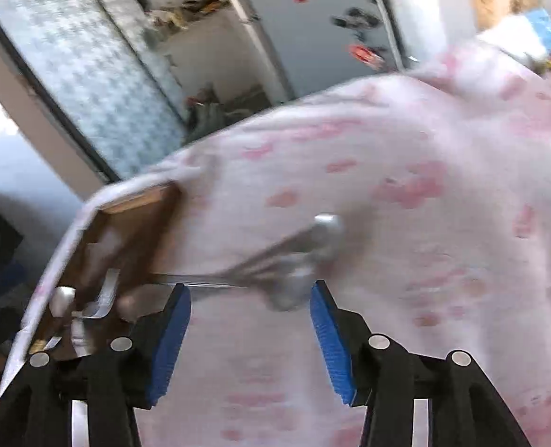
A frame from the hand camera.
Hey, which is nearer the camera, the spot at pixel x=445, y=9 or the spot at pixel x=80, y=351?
Closer: the spot at pixel x=80, y=351
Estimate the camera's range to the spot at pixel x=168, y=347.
I'd estimate 82 mm.
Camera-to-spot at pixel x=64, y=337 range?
It's about 245 mm away.
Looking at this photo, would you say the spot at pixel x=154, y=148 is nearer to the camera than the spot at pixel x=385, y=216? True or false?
False.
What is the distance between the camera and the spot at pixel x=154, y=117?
The spot at pixel x=154, y=117 sits about 1418 mm away.
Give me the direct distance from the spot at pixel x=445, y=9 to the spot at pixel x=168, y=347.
The distance is about 785 mm.
